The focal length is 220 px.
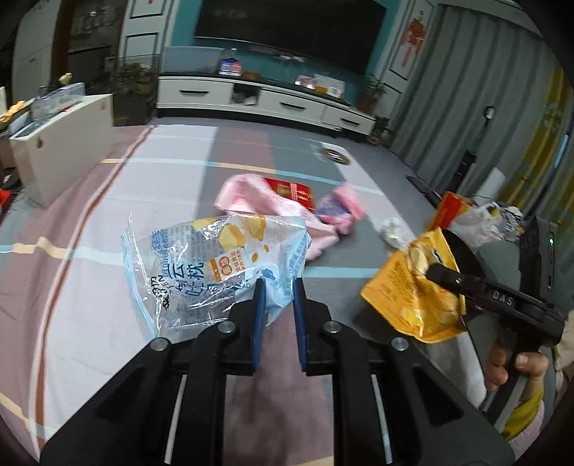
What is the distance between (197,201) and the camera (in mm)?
278

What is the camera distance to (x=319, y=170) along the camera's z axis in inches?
17.10

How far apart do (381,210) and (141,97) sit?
1685mm

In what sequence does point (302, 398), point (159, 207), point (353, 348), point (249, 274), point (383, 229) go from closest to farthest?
point (353, 348) < point (249, 274) < point (302, 398) < point (159, 207) < point (383, 229)

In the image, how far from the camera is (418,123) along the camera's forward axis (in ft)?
6.407

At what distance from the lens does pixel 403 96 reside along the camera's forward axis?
6.523 feet

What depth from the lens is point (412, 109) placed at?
197.4 centimetres

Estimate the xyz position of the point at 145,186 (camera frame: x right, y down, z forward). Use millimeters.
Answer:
(-191, -63, 271)

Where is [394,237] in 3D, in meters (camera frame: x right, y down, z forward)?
(0.177, 0.010, 0.305)

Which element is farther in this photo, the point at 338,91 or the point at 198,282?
the point at 338,91

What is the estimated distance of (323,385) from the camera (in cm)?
15.7

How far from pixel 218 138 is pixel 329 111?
1719mm

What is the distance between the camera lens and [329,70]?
169.6 cm

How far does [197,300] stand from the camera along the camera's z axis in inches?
4.77

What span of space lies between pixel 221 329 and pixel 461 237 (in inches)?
48.83

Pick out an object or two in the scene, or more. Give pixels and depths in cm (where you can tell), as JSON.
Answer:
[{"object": "striped rug", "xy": [89, 222], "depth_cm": 19.9}, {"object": "clear-and-blue snack bag", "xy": [215, 265]}]

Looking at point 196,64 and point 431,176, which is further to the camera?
point 431,176

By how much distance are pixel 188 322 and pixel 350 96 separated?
2482 millimetres
